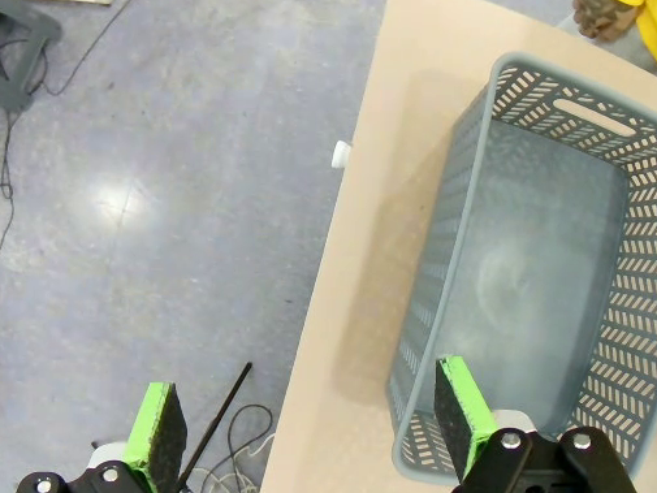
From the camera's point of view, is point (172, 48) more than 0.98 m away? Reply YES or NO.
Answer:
YES.
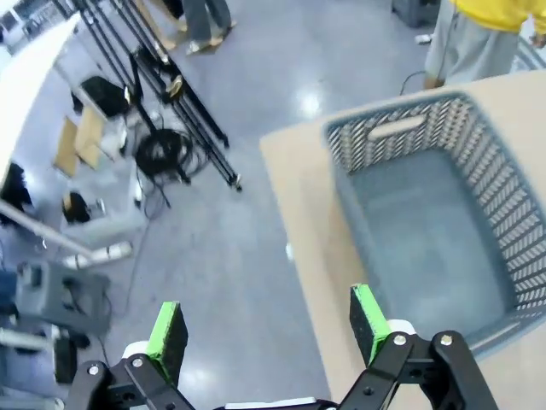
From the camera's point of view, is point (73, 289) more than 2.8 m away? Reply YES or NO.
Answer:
NO.
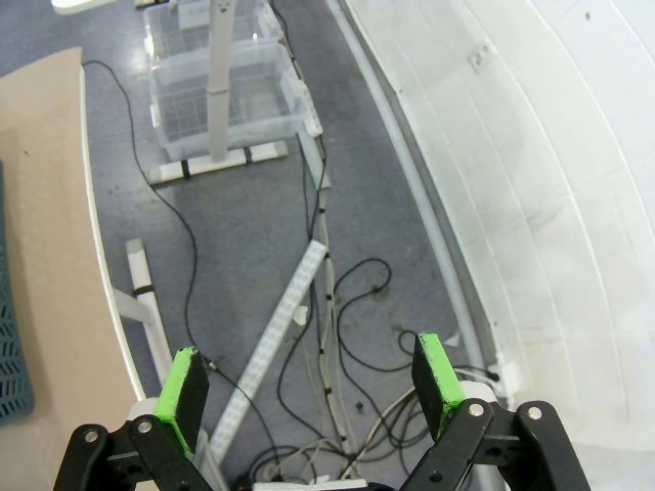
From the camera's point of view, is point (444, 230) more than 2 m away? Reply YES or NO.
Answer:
NO.
